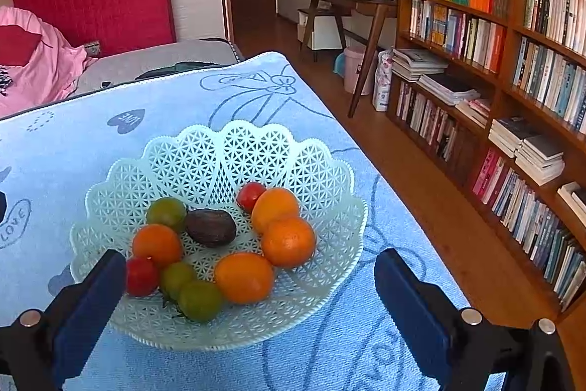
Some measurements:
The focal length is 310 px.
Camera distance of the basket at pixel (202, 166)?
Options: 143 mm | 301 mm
301 mm
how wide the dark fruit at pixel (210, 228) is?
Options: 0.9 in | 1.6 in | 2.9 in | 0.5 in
1.6 in
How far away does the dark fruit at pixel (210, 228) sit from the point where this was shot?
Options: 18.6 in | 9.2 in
9.2 in
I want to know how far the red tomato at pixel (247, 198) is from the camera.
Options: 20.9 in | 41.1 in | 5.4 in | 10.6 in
10.6 in
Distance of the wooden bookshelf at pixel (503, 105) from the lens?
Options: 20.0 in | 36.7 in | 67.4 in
36.7 in
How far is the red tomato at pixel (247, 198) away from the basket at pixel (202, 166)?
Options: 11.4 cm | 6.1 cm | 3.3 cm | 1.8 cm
6.1 cm
